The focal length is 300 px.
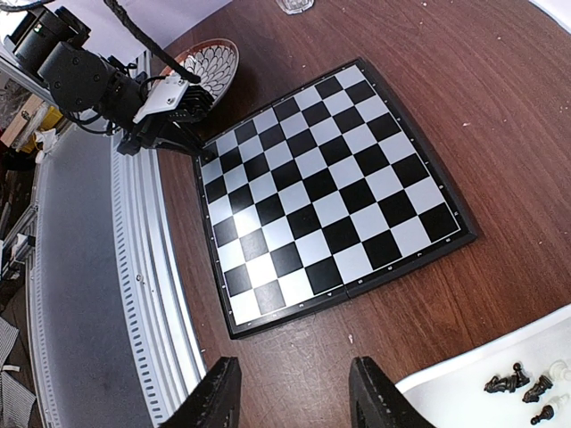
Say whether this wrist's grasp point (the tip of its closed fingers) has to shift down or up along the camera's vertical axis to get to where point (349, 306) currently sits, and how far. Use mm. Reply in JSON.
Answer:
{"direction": "down", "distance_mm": 42}

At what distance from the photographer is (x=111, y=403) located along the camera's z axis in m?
0.36

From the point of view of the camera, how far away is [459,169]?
29.2cm

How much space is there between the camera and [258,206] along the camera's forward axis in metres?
0.35

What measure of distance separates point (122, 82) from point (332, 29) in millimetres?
334

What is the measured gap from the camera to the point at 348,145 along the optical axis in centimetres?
33.4

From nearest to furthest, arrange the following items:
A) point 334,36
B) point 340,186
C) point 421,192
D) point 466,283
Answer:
point 466,283
point 421,192
point 340,186
point 334,36

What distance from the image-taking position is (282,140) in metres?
0.37

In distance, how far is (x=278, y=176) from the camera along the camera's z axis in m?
0.36

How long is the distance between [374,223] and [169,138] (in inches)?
9.92

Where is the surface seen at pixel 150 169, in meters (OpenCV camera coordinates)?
(-0.240, -0.072, 0.480)

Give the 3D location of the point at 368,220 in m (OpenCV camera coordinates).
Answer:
(0.079, 0.009, 0.299)

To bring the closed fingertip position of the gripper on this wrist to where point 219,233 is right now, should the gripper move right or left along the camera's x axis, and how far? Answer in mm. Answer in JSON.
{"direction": "left", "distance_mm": 87}

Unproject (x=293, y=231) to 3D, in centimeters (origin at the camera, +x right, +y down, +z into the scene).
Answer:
(0.4, 2.1, 32.6)

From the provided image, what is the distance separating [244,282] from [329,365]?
0.13 meters

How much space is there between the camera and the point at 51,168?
27.39 inches

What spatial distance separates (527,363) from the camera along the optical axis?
20.2 centimetres

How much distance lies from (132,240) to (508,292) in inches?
20.18

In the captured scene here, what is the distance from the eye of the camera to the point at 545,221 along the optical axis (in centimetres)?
23.7

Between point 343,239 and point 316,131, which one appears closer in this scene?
point 343,239

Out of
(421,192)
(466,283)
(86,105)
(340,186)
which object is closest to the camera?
(86,105)

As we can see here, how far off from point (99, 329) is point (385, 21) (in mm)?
690

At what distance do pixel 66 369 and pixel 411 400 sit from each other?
1.987 ft

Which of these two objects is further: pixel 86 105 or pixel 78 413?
pixel 78 413

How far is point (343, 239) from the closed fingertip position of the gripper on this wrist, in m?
0.22

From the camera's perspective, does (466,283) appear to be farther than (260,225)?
No

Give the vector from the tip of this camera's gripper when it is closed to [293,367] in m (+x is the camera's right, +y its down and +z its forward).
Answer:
(0.002, 0.111, 0.201)
